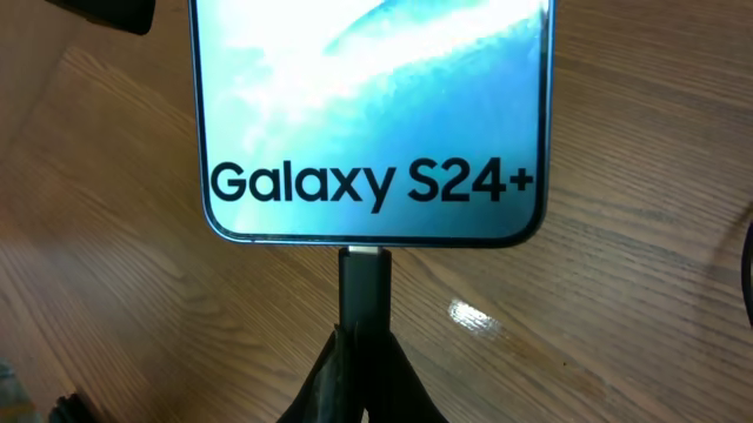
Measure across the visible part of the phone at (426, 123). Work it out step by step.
True size ≈ 6.8 cm
Endpoints: (198, 123), (550, 123)
Size in pixels = 550 - 198 = 352 px
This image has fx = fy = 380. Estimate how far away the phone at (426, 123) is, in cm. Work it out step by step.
Depth = focal length × true size / size in pixels = 380 × 6.8 / 352 = 7.3 cm
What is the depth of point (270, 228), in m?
0.080
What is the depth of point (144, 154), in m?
0.503
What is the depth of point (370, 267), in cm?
8.4
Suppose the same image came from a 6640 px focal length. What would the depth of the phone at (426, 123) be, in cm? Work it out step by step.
Depth = focal length × true size / size in pixels = 6640 × 6.8 / 352 = 128.3 cm
